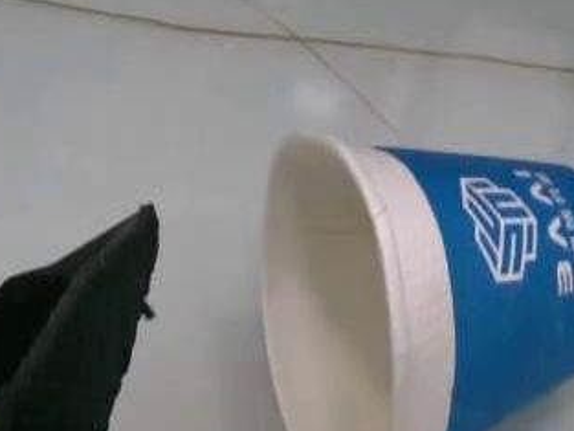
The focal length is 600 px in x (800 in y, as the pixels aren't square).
From the camera's viewpoint, the farther of the point at <439, 424> and the point at <406, 17> is the point at <406, 17>.
Of the point at <428, 176> and the point at <398, 88>, nearest the camera position is the point at <428, 176>.
The picture puts the point at <534, 301> at a depth of 168 mm.
The distance from the camera to the point at <483, 39> is 445 mm.
The point at <404, 120> has a depth from the camera of 353 mm.
The vector from the point at <398, 88> to the point at <439, 424> has a length of 250 mm.
